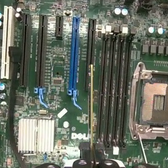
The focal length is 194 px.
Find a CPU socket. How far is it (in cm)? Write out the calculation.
Location: (159, 99)
Opposite edges: (156, 137), (159, 71)
Span in pixels = √((159 − 156)² + (137 − 71)²) = 66 px
Actual span ≈ 8.6 cm
Depth = focal length × actual span ÷ span in pixels = 194 × 8.6 ÷ 66 = 25.3 cm
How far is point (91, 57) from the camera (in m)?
0.244
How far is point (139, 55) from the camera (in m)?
0.252
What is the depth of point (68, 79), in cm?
24.9
